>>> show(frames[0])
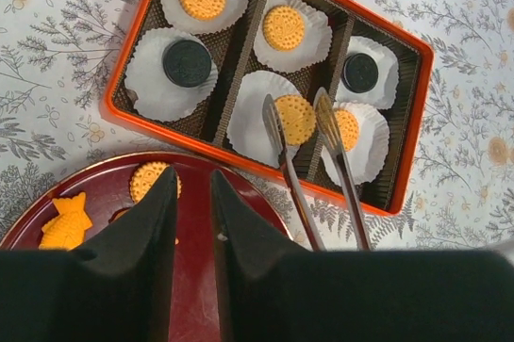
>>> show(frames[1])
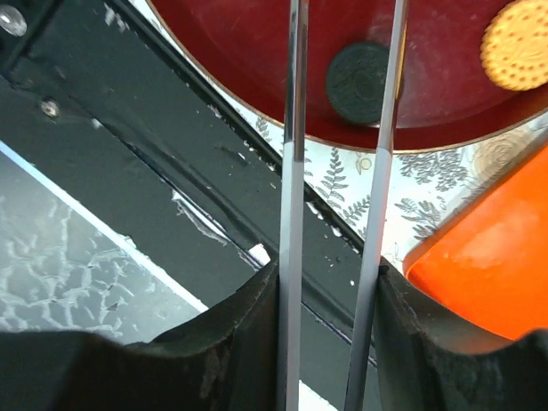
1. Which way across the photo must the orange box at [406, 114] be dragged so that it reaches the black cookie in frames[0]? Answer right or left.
left
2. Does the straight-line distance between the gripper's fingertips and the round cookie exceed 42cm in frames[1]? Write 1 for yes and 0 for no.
0
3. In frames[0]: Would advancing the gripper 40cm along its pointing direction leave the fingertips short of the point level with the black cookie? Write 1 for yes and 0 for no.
0
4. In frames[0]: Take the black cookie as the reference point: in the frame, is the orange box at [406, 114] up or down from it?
down
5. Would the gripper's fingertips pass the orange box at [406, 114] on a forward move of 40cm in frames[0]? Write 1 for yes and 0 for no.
1
